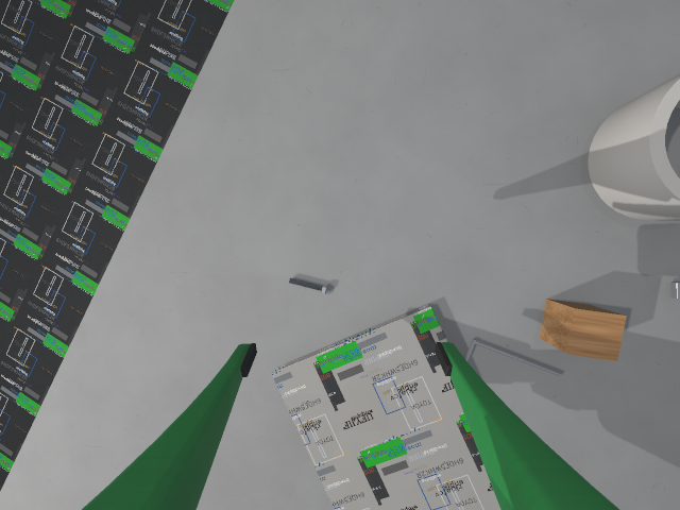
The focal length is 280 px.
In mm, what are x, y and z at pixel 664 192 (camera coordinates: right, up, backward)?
(197, 38, -172)

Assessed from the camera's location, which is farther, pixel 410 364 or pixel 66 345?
pixel 66 345

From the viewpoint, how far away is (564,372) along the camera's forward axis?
22.5 cm

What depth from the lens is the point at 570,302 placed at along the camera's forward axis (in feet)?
0.724

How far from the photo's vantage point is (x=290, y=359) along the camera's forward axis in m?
0.250

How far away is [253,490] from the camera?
26.1cm

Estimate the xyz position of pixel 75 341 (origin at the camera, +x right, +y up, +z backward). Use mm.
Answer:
(-256, -84, -273)

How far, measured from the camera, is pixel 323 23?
0.760ft

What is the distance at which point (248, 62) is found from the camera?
0.788 ft

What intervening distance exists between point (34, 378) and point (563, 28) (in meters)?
2.015

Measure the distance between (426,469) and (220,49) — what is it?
1.291ft

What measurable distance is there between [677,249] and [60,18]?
1964mm

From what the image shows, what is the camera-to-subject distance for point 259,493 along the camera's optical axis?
260mm

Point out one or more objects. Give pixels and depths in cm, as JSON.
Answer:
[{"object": "cube", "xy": [582, 329], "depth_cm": 19.2}, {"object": "bolt", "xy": [309, 285], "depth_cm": 23.9}, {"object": "hex key", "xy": [509, 355], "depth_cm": 22.7}, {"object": "book", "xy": [387, 421], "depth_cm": 23.4}]

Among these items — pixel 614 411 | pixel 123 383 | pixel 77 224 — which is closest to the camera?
pixel 614 411

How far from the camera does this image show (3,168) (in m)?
1.235

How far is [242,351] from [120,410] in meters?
0.246

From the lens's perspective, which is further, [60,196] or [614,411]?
[60,196]
